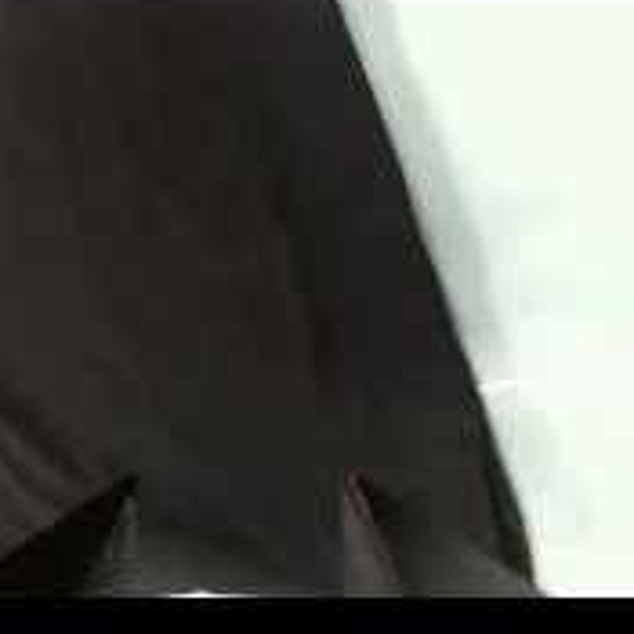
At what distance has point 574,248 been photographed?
0.205m

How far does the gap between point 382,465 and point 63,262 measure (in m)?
0.142

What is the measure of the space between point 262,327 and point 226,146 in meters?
0.057

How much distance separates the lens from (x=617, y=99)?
0.626 feet

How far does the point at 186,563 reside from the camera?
308mm

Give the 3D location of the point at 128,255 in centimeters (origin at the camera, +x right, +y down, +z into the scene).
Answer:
(-6.6, -2.2, 28.5)

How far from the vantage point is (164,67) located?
10.08 inches

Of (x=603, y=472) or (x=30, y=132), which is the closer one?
(x=603, y=472)

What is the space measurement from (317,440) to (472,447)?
0.170ft

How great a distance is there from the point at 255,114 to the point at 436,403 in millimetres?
98

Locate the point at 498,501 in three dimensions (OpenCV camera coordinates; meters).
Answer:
(0.049, 0.050, 0.231)

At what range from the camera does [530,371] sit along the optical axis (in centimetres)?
21.7

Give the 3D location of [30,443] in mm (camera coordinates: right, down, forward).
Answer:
(-122, 54, 343)

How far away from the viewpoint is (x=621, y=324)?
201 mm

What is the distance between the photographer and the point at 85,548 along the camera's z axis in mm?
146

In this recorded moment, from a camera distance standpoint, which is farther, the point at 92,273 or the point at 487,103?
the point at 92,273

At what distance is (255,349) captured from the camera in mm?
265

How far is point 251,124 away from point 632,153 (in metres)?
0.105

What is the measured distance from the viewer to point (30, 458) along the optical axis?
345mm

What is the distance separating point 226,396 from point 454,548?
5.41 inches
